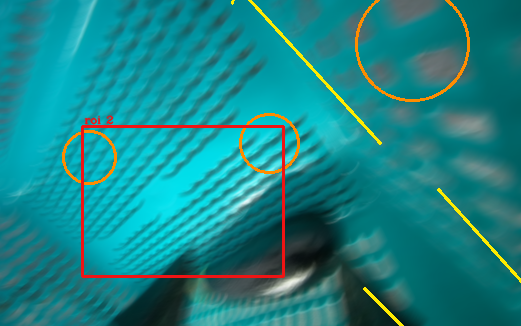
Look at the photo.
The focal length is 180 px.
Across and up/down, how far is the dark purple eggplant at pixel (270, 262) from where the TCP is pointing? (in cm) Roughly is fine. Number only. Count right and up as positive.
1, -2

